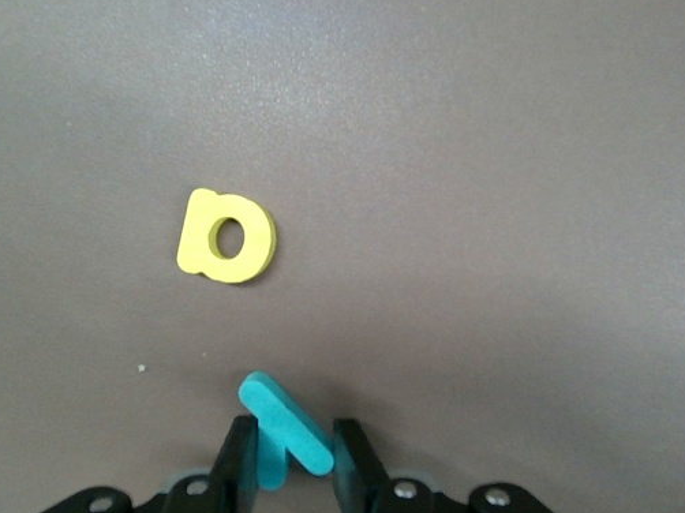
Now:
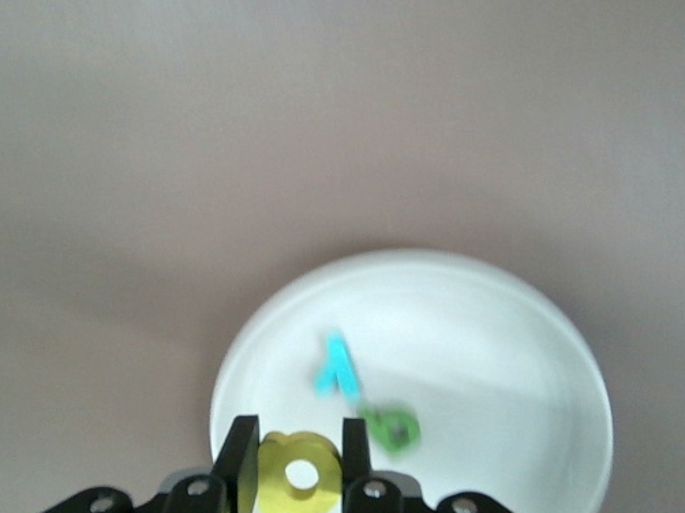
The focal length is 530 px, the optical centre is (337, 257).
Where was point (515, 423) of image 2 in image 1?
out of view
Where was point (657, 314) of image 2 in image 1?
out of view
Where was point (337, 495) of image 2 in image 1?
moved
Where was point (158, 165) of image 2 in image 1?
[612, 281]
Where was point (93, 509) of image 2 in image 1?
on the gripper
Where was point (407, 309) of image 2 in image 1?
out of view
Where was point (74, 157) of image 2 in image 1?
[458, 248]
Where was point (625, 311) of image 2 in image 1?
out of view
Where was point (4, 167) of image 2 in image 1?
[323, 249]
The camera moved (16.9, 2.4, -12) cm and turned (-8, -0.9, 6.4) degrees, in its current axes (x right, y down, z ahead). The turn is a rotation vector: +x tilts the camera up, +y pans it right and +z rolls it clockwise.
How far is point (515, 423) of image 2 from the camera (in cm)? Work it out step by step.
In image 1: out of view, so can't triangulate
Depth ≈ 27.4 cm
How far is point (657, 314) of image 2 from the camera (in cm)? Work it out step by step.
In image 1: out of view, so can't triangulate
Depth ≈ 26.5 cm
